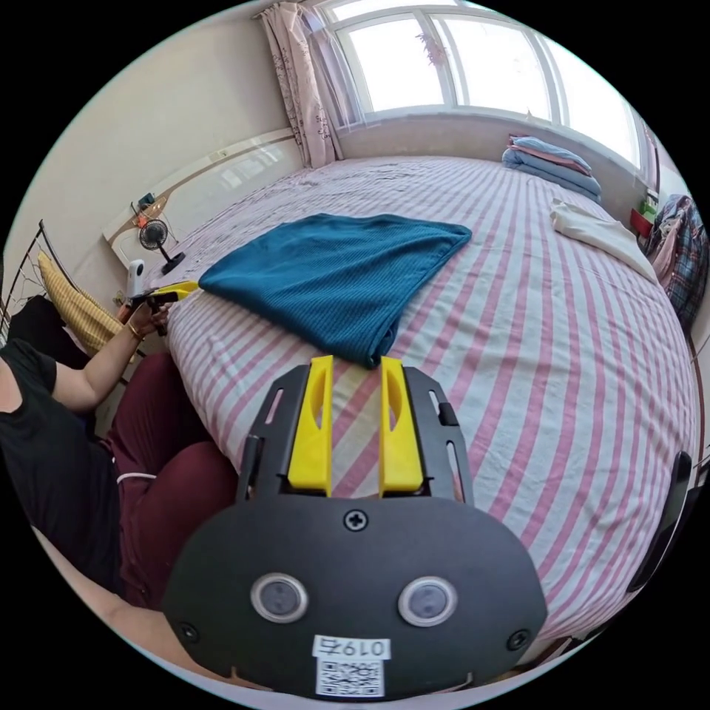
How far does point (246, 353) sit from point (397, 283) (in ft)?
0.810

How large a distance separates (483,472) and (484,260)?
0.333 metres

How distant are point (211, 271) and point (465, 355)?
69.4cm

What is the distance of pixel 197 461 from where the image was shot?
246 millimetres

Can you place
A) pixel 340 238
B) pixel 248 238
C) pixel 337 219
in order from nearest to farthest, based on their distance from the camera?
1. pixel 340 238
2. pixel 337 219
3. pixel 248 238

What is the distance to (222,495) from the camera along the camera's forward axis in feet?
0.764

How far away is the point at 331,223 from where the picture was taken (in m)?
0.489

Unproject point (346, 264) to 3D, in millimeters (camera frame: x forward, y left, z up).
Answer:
(355, 21, 175)

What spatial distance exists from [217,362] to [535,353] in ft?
1.472

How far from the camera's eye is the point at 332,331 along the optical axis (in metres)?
0.259

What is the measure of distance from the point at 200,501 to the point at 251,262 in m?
0.560

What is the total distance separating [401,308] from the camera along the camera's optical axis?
256 mm

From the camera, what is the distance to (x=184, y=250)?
106.1 cm

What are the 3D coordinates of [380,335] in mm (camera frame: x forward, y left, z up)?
(233, -26, 29)

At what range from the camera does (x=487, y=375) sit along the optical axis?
198mm

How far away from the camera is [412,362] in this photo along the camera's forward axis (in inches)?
9.13

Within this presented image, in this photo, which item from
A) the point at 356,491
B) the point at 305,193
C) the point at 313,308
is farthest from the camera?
the point at 305,193

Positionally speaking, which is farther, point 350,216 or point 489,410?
point 350,216

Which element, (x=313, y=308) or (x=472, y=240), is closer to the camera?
(x=313, y=308)

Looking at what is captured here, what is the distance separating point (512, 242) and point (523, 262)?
77mm

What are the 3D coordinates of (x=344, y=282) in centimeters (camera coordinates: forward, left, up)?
(32.4, 2.2, 12.8)

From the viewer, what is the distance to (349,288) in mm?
307

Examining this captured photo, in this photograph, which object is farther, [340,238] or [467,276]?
[340,238]
